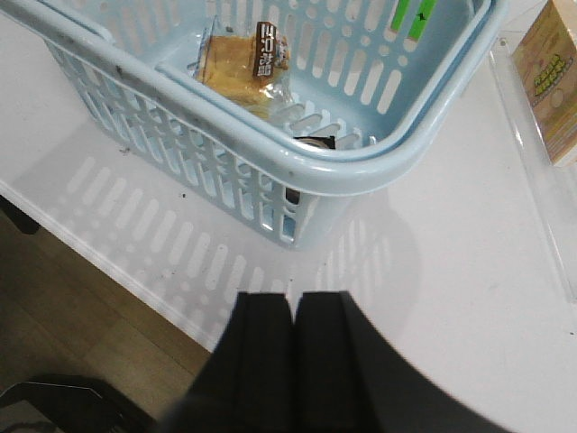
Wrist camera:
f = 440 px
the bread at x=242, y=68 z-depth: 16.6 inches
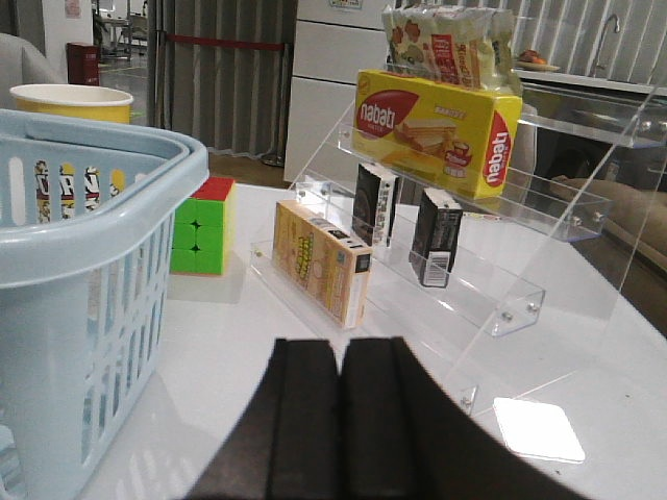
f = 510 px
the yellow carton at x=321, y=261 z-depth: 20.3 inches
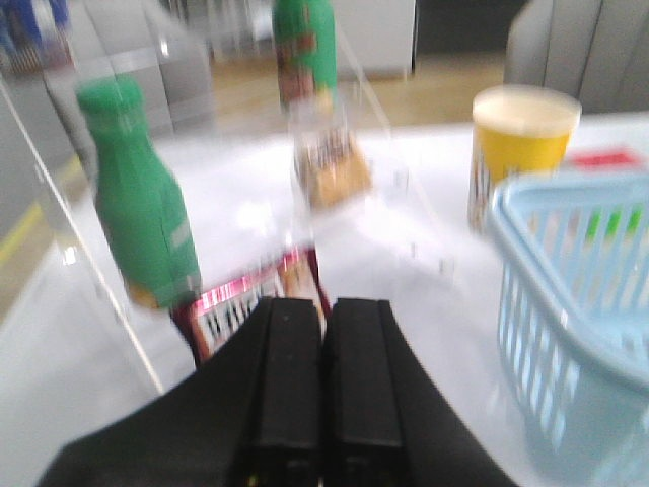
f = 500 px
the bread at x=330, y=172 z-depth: 20.7 inches
